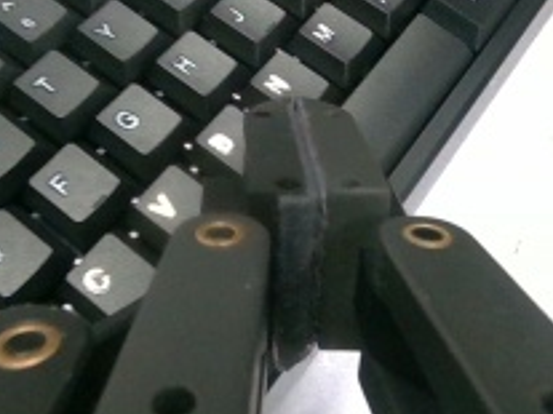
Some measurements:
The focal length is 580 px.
<question>Straight-line distance, point (41, 9) to the space bar at (412, 84)? No need to be exact.</question>
<answer>It's about 86 mm.</answer>
<question>What's the z-distance of point (265, 97) from the camera? No need to be exact.</question>
<answer>Point (265, 97) sits about 128 mm away.</answer>
<question>how about the space bar at (412, 84), is it farther than 70 mm from the camera</question>
<answer>Yep</answer>
<question>Checking: how far is point (97, 36) from point (132, 182)? No need to be exact.</question>
<answer>Roughly 36 mm.</answer>
<question>Please tell me the depth of point (482, 116) as seen from the camera. No need to be exact.</question>
<answer>The camera is 157 mm from point (482, 116).</answer>
